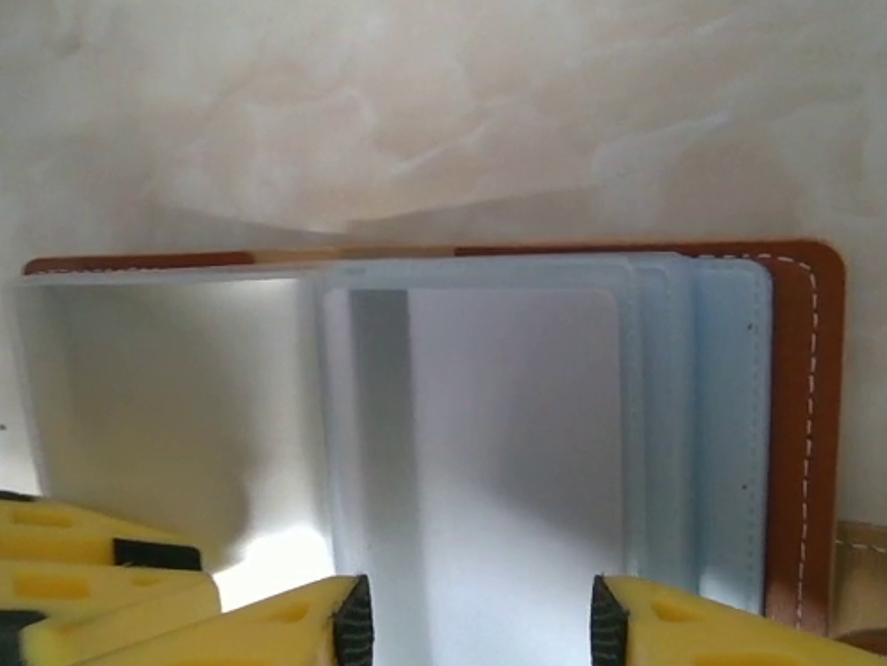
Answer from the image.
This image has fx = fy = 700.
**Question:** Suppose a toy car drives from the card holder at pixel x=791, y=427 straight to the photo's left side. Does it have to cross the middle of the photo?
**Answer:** Yes

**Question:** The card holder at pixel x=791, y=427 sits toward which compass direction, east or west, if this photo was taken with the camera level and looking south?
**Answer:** West

